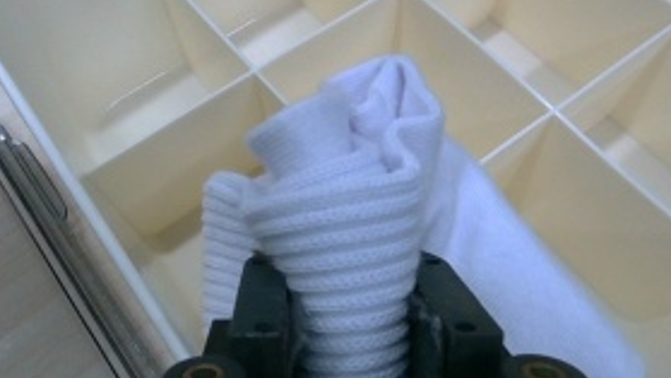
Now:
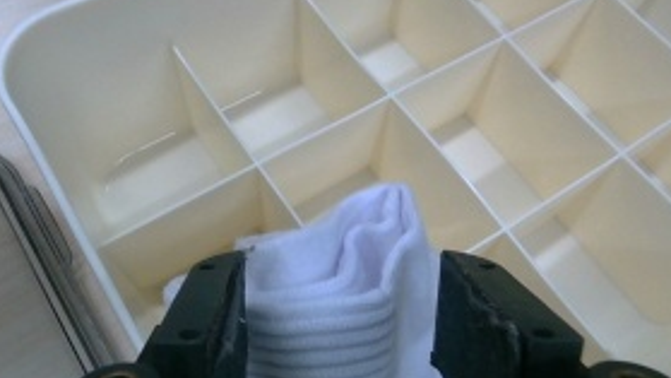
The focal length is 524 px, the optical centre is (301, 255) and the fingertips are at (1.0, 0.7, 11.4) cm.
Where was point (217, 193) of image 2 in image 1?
[213, 105]
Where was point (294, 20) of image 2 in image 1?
out of view
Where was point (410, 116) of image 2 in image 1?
[427, 2]
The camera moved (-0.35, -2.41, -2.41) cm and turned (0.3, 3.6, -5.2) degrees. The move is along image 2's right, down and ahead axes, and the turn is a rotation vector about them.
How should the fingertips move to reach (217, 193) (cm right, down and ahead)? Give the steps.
Same point in image 1: (213, 105)
Lens distortion: small
Corrected for the turn = (213, 105) rotated by (-0.3, -3.6, 5.2) degrees = (193, 97)
Parallax in y = 97 − 193 = -96 px
Pixels from centre = 97 − 255 = -158 px
Depth = (focal length × move down − pixels from centre × move ahead) ÷ parallax = (524 × (-2.41) − (-158) × (-2.41)) ÷ (-96) = (-1262.84 − 380.78) ÷ (-96) = -1643.62 ÷ (-96) = 17.1 cm
Right of the camera = (x − centre x) × depth ÷ focal length = (217 − 301) × 17.1 ÷ 524 = -2.7 cm
Down from the camera = (y − centre y) × depth ÷ focal length = (193 − 255) × 17.1 ÷ 524 = -2.0 cm
From the fingertips = (right, down, depth) − fingertips = (-2.7, -2.0, 17.1) − (1.0, 0.7, 11.4) = (-3.7, -2.7, 5.7) cm
Between the fingers? no
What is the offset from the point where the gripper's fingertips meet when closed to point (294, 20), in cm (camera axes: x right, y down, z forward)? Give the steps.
Same point in image 1: out of view, so can't triangulate
Depth by eye ≈ 21.8 cm
Right of the camera = (x − centre x) × depth ÷ focal length = (294 − 301) × 21.8 ÷ 524 = -0.3 cm
Down from the camera = (y − centre y) × depth ÷ focal length = (20 − 255) × 21.8 ÷ 524 = -9.8 cm
From the fingertips = (right, down, depth) − fingertips = (-0.3, -9.8, 21.8) − (1.0, 0.7, 11.4) = (-1.3, -10.5, 10.4) cm
Between the fingers? no
